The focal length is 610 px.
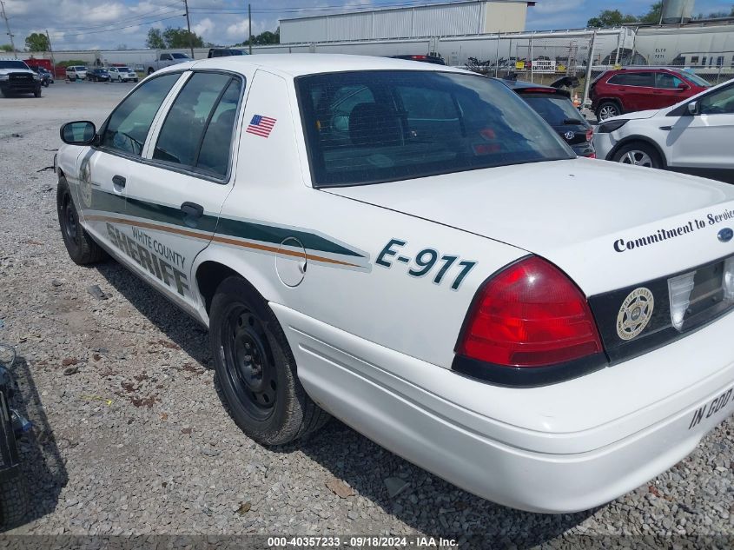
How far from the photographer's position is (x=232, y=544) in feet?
7.59

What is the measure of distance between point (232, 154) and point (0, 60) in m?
34.4

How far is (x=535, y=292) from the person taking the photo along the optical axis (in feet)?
5.76

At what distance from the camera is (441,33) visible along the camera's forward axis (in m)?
58.7

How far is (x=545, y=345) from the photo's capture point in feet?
5.84

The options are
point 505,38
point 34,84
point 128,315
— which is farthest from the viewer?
point 505,38

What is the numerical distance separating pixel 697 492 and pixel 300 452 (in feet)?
5.66

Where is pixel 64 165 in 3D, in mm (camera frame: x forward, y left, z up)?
(4812, 2367, 857)

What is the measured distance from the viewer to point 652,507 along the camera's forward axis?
2.50 meters

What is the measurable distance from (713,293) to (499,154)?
1.12 m

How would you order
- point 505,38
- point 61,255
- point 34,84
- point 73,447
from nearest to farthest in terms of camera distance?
point 73,447
point 61,255
point 34,84
point 505,38

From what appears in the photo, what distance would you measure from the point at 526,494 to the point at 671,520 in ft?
3.45

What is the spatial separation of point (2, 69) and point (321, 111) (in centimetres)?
3215

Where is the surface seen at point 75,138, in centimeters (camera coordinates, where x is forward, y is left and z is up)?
(425, 202, 94)

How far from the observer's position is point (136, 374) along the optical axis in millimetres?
3518

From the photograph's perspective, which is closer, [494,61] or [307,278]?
[307,278]

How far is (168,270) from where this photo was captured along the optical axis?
3305 mm

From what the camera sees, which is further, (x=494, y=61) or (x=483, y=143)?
(x=494, y=61)

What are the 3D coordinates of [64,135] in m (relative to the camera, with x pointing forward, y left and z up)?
(4.25, 2.09, 0.97)

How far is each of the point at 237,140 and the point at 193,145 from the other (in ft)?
1.60

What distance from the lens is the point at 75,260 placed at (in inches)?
208

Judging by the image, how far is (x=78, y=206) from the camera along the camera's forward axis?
464cm
